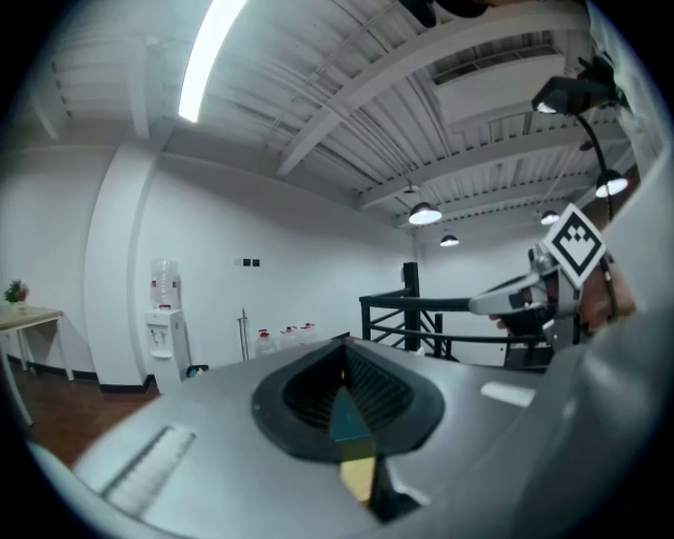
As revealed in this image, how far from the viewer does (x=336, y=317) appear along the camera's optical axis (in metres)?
2.62

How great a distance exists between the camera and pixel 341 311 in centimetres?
271.0

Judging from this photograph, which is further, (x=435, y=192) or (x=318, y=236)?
(x=435, y=192)

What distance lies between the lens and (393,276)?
4.14 meters

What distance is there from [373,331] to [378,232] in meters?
2.31

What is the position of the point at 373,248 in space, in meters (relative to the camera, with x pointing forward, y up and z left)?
(3.534, 0.472, -0.753)

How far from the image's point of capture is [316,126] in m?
1.24

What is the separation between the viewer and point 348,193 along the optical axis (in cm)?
296.5

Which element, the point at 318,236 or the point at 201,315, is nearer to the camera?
the point at 201,315

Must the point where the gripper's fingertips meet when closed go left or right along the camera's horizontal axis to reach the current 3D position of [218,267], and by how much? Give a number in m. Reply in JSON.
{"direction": "left", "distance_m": 1.319}

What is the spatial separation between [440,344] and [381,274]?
2045 mm

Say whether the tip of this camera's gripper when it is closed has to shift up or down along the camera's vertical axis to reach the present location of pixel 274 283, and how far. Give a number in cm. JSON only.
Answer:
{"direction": "down", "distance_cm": 12.5}

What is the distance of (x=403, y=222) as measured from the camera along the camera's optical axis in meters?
4.30

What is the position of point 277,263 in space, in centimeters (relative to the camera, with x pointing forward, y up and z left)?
(197.2, 7.8, 80.9)

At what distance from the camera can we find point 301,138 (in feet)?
4.74

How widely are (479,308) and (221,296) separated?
197.4cm

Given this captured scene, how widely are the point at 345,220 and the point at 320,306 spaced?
164.8 cm

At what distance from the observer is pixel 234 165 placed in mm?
1519

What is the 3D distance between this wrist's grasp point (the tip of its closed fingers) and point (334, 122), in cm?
182.7

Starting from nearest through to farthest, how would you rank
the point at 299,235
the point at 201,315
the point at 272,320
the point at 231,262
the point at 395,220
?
1. the point at 201,315
2. the point at 231,262
3. the point at 272,320
4. the point at 299,235
5. the point at 395,220

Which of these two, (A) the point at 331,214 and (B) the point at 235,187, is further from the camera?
(A) the point at 331,214

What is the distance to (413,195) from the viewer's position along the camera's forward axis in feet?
10.56

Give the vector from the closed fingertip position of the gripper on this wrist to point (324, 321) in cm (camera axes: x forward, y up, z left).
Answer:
(232.5, -77.0, 24.8)

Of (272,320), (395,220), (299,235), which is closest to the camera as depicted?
(272,320)

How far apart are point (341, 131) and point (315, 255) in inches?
68.36

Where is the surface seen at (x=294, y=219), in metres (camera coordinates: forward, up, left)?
(2.178, 0.724, 0.657)

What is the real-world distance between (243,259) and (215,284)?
425 mm
